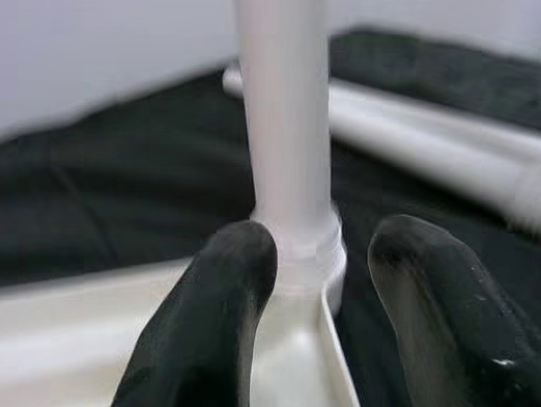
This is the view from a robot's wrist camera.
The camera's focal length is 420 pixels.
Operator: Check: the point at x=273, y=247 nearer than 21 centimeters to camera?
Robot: Yes.
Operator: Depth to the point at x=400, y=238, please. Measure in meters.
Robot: 0.082
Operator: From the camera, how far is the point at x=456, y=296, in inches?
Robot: 2.4
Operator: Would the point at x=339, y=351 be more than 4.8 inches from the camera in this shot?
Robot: Yes.
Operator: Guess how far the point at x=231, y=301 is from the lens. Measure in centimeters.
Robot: 6.6
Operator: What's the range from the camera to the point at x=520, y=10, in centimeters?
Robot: 79.4
